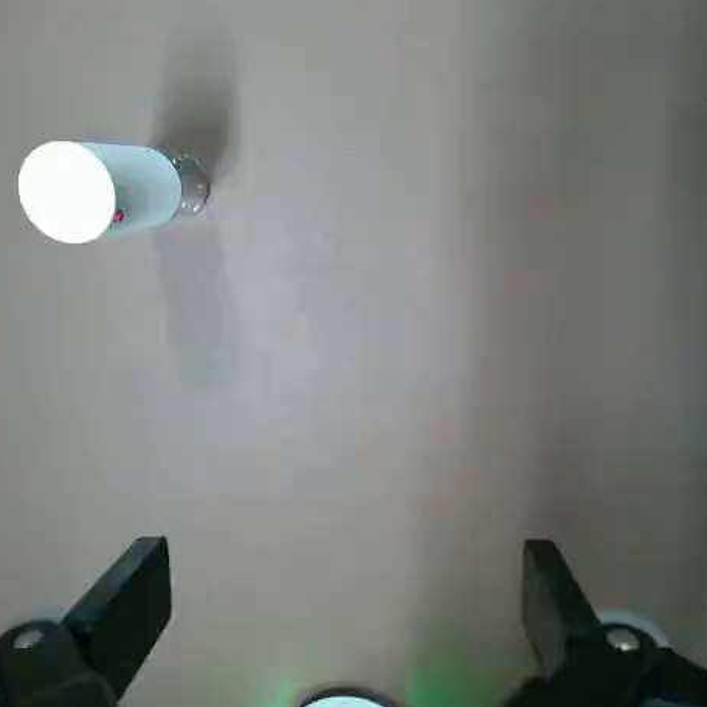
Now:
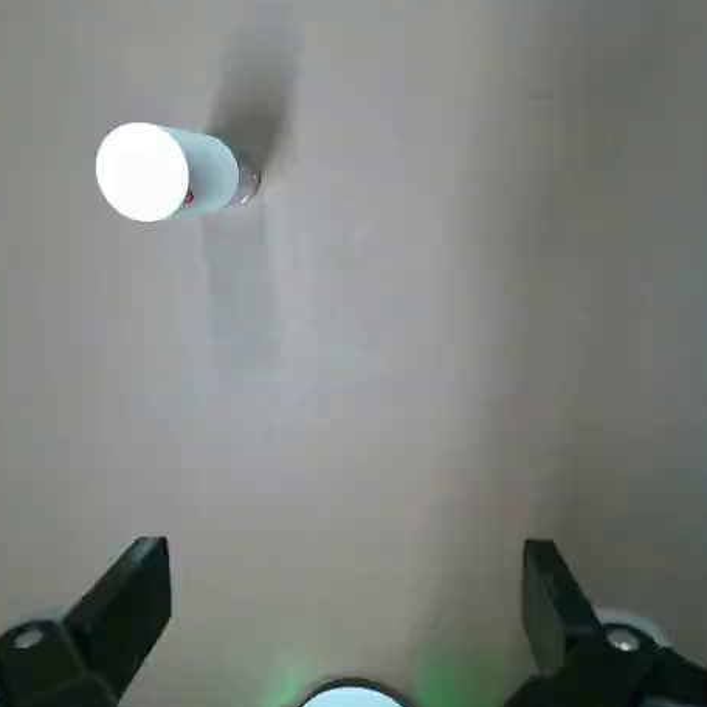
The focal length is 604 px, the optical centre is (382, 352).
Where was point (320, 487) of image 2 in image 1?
[296, 498]
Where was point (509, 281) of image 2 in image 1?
[473, 278]
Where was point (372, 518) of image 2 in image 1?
[352, 526]
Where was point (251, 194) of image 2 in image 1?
[202, 204]
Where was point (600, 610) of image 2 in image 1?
on the gripper
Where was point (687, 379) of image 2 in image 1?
[663, 367]
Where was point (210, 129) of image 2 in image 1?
[151, 139]
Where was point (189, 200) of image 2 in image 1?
[120, 219]
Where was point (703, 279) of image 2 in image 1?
[673, 265]
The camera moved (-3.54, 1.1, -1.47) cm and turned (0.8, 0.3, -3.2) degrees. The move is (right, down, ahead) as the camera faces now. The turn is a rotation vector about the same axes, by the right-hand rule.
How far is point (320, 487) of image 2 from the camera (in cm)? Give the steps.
Match in image 1: (296, 498)
Lens distortion: small
Corrected for the turn = (296, 498) rotated by (-0.8, -0.3, 3.2) degrees = (284, 502)
Disparity in x = 284 - 320 = -36 px
Pixels from centre = 284 - 382 = -98 px
Depth = (focal length * move right - pixels from centre * move ahead) / disparity = (604 * (-3.54) - (-98) * (-1.47)) / (-36) = (-2138.16 - 144.06) / (-36) = -2282.22 / (-36) = 63.4 cm
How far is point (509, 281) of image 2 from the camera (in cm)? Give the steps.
Match in image 1: (473, 278)
Lens distortion: small
Corrected for the turn = (473, 278) rotated by (-0.8, -0.3, 3.2) degrees = (473, 292)
Disparity in x = 473 - 509 = -36 px
Pixels from centre = 473 - 382 = 91 px
Depth = (focal length * move right - pixels from centre * move ahead) / disparity = (604 * (-3.54) - 91 * (-1.47)) / (-36) = (-2138.16 - (-133.77)) / (-36) = -2004.39 / (-36) = 55.7 cm
